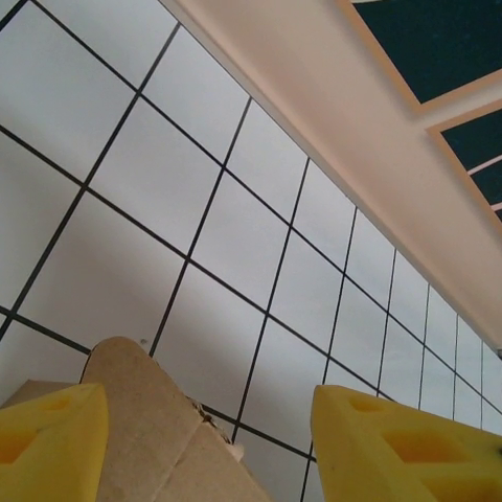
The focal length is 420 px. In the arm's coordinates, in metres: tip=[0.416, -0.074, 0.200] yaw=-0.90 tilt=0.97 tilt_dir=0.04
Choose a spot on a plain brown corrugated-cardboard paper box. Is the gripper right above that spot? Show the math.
Plain brown corrugated-cardboard paper box: pixel (166, 455)
Spot straight below the gripper: (148, 397)
Error right in the image ~ 0.006 m
Error up in the image ~ -0.015 m
Image right, in the arm's axes = (cos(yaw), sin(yaw)) = (cos(-0.90), sin(-0.90)) = (0.622, -0.783)
Image up, in the arm's axes = (-sin(yaw), cos(yaw)) = (0.783, 0.622)
Move = error right * image right + error up * image up = 0.006 * (0.622, -0.783) + (-0.015) * (0.783, 0.622) = (-0.008, -0.014) m
Target = tip + move = (0.416, -0.074) + (-0.008, -0.014) = (0.408, -0.088) m
Length of the move = sqrt((-0.008)**2 + (-0.014)**2) = 0.016 m
Lined up (within 0.02 m)? 0.016 < 0.02, so yes
